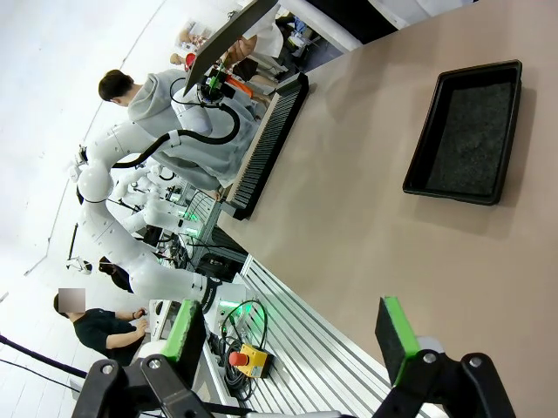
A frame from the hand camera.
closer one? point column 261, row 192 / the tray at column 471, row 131 tray at column 471, row 131
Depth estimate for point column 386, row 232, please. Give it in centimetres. 41.2
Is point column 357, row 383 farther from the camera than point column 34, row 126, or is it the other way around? point column 34, row 126
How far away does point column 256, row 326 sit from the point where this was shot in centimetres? 92.2
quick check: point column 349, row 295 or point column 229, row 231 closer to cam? point column 349, row 295
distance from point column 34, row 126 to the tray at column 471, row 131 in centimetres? 559.3
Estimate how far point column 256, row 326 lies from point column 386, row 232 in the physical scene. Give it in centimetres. 63.8
